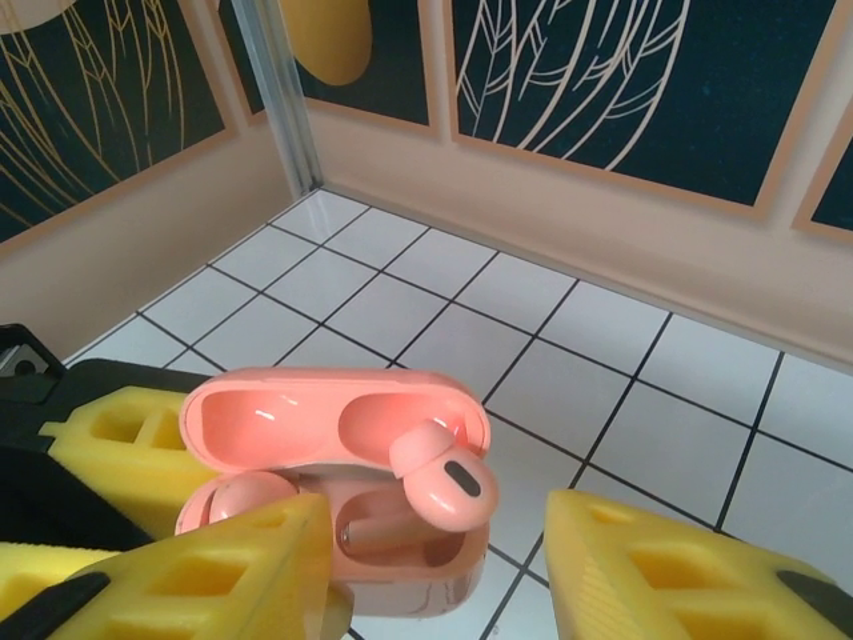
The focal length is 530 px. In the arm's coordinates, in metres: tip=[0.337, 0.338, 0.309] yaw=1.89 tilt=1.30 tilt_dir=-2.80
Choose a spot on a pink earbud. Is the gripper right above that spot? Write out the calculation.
Pink earbud: at (441, 483)
Where the gripper would land: (437, 519)
Gap right in the picture: about 0.002 m
Gap up in the picture: about 0.003 m
Picture right, in the arm's axes = (cos(yaw), sin(yaw)) = (cos(1.89), sin(1.89)) = (-0.314, 0.949)
Picture up, in the arm's axes = (-sin(yaw), cos(yaw)) = (-0.949, -0.314)
Move = gap right * picture right + gap up * picture up = 0.002 * (-0.314, 0.949) + 0.003 * (-0.949, -0.314) = (-0.003, 0.001) m
New position = tip + move = (0.337, 0.338) + (-0.003, 0.001) = (0.334, 0.339) m
Distance to move = sqrt((-0.003)^2 + 0.001^2) = 0.003 m
Lined up (within 0.02 m)? 0.003 < 0.02, so yes
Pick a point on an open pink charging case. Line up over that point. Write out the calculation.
Open pink charging case: at (267, 422)
Where the gripper would land: (437, 519)
Gap right in the picture: about -0.032 m
Gap up in the picture: about 0.018 m
Picture right, in the arm's axes = (cos(yaw), sin(yaw)) = (cos(1.89), sin(1.89)) = (-0.314, 0.949)
Picture up, in the arm's axes = (-sin(yaw), cos(yaw)) = (-0.949, -0.314)
Move = gap right * picture right + gap up * picture up = -0.032 * (-0.314, 0.949) + 0.018 * (-0.949, -0.314) = (-0.007, -0.036) m
New position = tip + move = (0.337, 0.338) + (-0.007, -0.036) = (0.330, 0.302) m
Distance to move = sqrt((-0.007)^2 + (-0.036)^2) = 0.037 m
Already lined up (within 0.02 m)? 0.037 >= 0.02, so no
